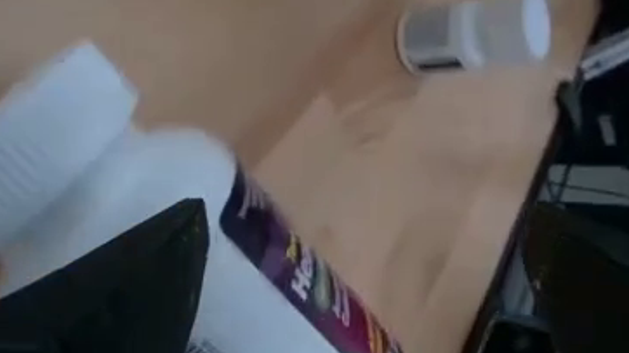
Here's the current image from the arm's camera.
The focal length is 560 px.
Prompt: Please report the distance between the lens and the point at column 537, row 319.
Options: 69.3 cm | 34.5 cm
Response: 34.5 cm

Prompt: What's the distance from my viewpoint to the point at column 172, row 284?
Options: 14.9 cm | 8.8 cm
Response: 8.8 cm

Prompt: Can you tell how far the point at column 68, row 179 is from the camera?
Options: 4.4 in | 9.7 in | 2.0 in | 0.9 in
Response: 4.4 in

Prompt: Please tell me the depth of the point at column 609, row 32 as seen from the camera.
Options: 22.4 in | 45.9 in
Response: 22.4 in

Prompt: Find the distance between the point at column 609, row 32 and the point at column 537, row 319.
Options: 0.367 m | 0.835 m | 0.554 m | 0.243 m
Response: 0.367 m

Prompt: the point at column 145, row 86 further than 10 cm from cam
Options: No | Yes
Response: Yes

